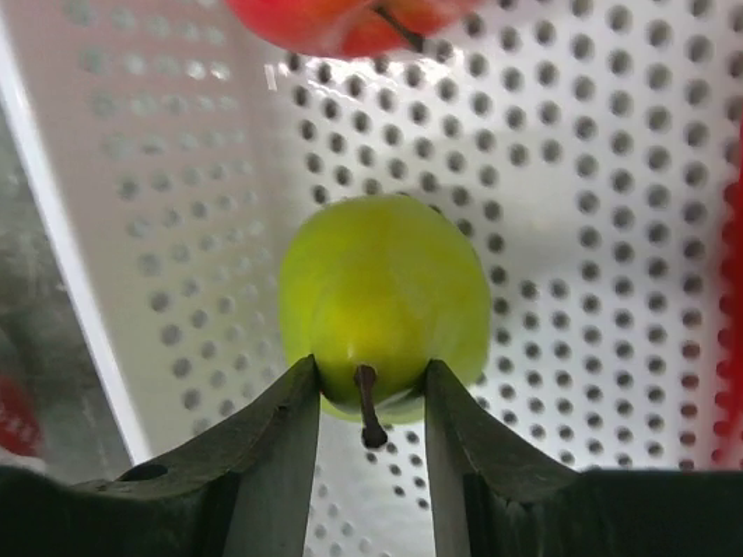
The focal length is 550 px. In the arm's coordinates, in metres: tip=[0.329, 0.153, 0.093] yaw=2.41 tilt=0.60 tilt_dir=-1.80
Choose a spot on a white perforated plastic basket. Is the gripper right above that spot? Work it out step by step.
White perforated plastic basket: at (565, 125)
Going straight down, the gripper lands at: (371, 373)
Offset right in the image ≈ 0.042 m
Offset up in the image ≈ 0.061 m
Image right, in the arm's axes = (cos(yaw), sin(yaw)) = (cos(2.41), sin(2.41)) = (-0.744, 0.668)
Image up, in the arm's axes = (-sin(yaw), cos(yaw)) = (-0.668, -0.744)
Move = offset right × image right + offset up × image up = 0.042 × (-0.744, 0.668) + 0.061 × (-0.668, -0.744) = (-0.072, -0.017) m
Goal = tip + move = (0.329, 0.153) + (-0.072, -0.017) = (0.257, 0.136) m
Distance to move = √((-0.072)² + (-0.017)²) = 0.074 m
Lined up (within 0.02 m)? 0.074 ≥ 0.02, so no
